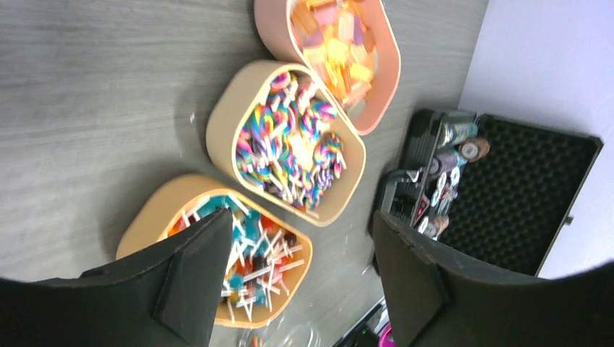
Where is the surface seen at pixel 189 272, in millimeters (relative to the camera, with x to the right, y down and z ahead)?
(-34, 28, 90)

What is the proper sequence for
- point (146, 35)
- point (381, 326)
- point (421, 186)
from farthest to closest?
1. point (381, 326)
2. point (421, 186)
3. point (146, 35)

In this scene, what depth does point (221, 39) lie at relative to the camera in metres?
0.223

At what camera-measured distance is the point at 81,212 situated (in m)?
0.193

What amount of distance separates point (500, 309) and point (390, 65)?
1.088 feet

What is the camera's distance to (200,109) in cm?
23.0

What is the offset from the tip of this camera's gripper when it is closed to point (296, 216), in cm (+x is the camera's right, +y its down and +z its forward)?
(-1.0, 3.0, 22.1)

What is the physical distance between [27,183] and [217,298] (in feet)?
0.439

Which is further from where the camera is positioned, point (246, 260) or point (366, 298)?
point (366, 298)

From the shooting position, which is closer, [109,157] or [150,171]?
[109,157]

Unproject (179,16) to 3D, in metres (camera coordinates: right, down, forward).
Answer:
(-0.081, -0.101, 0.197)

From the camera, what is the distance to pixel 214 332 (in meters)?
0.332

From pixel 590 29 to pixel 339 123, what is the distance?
1.824 feet

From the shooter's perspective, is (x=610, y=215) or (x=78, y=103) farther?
(x=610, y=215)

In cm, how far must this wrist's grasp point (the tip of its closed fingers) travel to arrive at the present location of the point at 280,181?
12.2

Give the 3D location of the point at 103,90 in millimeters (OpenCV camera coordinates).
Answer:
(-118, -50, 179)

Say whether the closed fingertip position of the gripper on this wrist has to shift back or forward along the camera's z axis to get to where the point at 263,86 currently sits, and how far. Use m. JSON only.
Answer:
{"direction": "forward", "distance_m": 0.060}

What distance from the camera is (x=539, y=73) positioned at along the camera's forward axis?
1.970 ft

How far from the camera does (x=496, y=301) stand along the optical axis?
1.97 inches

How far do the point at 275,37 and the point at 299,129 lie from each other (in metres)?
0.080

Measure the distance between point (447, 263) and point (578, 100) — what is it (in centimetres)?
69.8

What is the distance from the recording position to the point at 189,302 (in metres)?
0.091

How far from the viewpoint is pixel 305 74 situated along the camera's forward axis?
0.783 feet

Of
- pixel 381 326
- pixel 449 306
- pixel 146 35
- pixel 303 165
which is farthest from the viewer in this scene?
pixel 381 326

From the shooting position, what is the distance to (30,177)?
16.8 centimetres

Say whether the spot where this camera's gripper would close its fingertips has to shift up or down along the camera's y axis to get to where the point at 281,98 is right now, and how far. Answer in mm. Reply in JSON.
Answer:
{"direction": "up", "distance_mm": 74}

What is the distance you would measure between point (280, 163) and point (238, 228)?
0.067m
